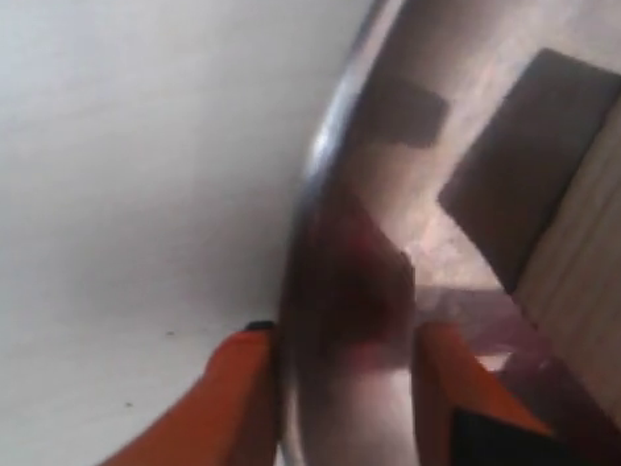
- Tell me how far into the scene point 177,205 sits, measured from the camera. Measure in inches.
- 4.8 inches
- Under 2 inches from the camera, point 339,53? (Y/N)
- N
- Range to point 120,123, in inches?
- 4.4 inches
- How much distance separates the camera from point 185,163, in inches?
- 4.6 inches
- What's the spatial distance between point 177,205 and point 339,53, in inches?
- 1.6 inches
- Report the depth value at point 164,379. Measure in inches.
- 5.4 inches
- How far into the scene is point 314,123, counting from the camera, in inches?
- 4.7 inches
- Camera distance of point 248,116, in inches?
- 4.6 inches
